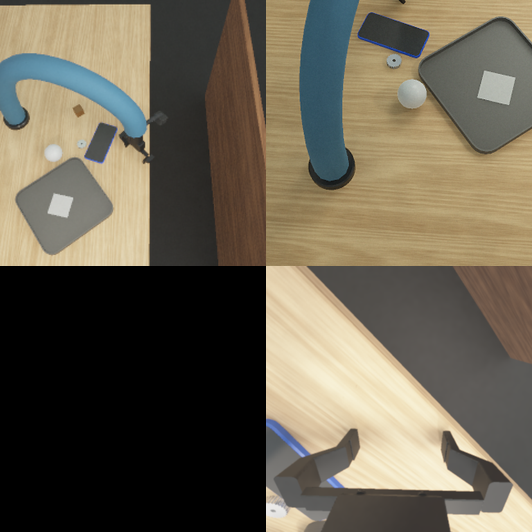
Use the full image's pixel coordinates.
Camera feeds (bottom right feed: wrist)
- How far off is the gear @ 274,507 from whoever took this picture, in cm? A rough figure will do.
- It's 19 cm away.
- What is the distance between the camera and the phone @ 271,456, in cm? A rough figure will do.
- Maybe 15 cm.
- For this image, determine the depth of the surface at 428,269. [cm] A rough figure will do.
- About 65 cm.
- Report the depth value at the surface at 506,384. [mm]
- The depth is 849 mm.
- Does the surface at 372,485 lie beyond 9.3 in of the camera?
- no
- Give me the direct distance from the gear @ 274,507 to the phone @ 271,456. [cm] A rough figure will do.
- About 9 cm, straight-line.
